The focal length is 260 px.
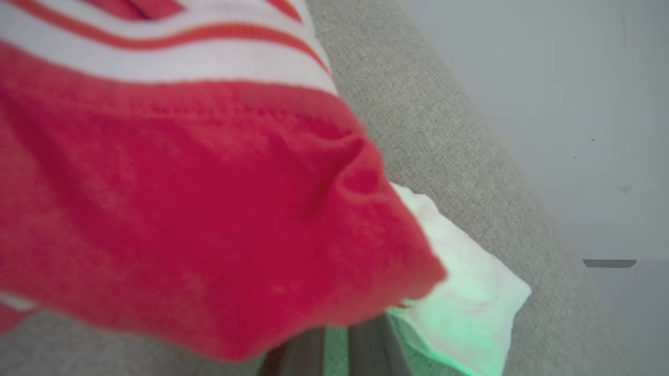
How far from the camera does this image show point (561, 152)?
284mm

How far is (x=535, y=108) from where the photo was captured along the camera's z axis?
28.1 centimetres

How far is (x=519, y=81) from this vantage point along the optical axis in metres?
0.28

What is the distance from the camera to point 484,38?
0.805 feet
